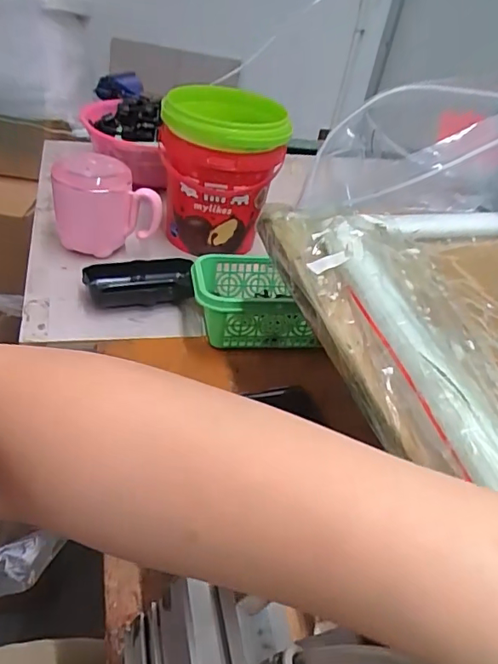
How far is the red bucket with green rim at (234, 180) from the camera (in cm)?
57.7
